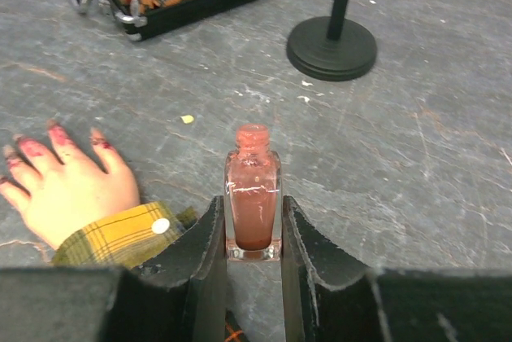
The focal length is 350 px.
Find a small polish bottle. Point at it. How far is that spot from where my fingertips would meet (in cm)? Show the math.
Where the fingertips would meet: pixel (256, 202), depth ~ 15.0 cm
Small polish bottle: pixel (253, 195), depth ~ 11.8 cm
Ahead = object depth - fingertip depth = 11.8 - 15.0 = -3.2 cm
Right of the fingertips ~ -0.1 cm
Down from the fingertips ~ -0.6 cm
Straight-line distance = sqrt(ahead**2 + right**2 + down**2) = sqrt((-3.2)**2 + (-0.1)**2 + (-0.6)**2) = 3.3 cm
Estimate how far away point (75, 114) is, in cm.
37.1
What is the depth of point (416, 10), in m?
0.489
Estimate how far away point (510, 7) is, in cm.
49.7
